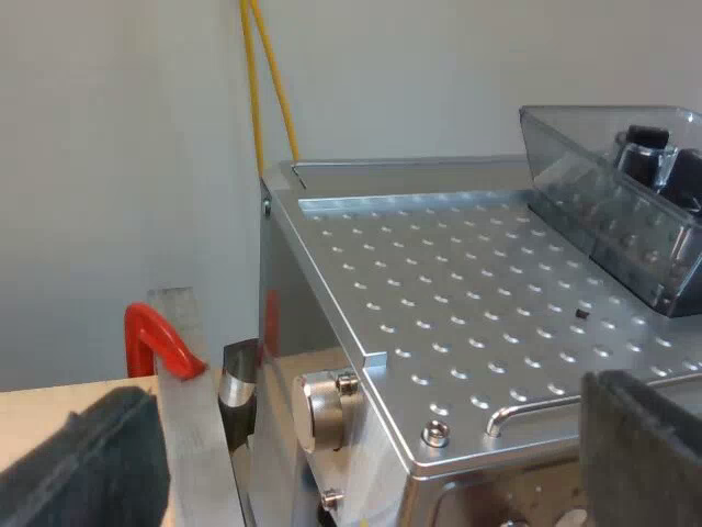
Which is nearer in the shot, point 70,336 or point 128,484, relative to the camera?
point 128,484

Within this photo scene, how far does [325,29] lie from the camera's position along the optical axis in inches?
27.88

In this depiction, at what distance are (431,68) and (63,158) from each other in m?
0.415

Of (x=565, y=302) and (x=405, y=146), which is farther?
(x=405, y=146)

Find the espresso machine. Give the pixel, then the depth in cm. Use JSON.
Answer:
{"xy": [461, 296], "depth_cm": 32.6}

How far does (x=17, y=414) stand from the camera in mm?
684

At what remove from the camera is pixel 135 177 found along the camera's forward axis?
72.4 centimetres

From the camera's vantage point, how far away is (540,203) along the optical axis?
16.36 inches

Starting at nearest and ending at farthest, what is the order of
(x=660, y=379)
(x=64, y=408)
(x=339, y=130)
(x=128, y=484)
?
(x=128, y=484), (x=660, y=379), (x=64, y=408), (x=339, y=130)

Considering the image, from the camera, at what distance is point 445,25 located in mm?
750

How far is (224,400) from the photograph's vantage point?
0.649 m

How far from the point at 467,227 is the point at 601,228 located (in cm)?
7.4

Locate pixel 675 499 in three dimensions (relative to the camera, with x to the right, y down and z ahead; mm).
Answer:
(42, 29, 90)

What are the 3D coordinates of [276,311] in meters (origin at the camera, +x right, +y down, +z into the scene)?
(-0.052, 0.019, 0.413)

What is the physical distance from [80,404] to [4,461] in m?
0.094

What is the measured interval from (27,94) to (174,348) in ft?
0.935

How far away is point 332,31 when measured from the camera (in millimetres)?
712

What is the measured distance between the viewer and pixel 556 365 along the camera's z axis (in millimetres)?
285
